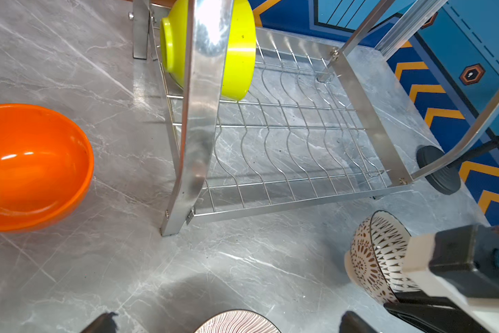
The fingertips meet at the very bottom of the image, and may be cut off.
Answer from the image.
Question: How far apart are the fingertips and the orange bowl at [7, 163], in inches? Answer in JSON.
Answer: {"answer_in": 9.8}

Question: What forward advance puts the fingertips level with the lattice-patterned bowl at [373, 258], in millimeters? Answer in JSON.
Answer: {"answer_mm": 137}

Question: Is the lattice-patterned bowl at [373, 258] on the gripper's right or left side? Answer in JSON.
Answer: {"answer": "right"}

